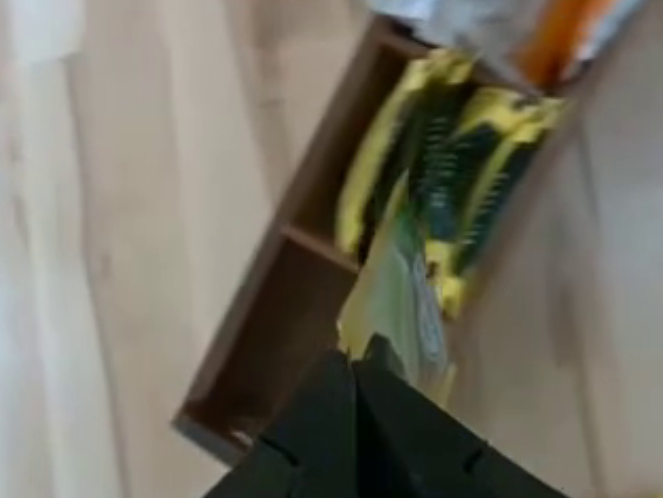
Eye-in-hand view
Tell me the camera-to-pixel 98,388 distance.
32.8 cm
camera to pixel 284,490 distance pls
6.4 cm
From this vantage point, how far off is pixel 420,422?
8.1 cm
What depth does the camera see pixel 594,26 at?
20.0 cm
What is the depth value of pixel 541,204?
27.5 cm
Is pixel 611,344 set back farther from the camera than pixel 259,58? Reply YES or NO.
NO
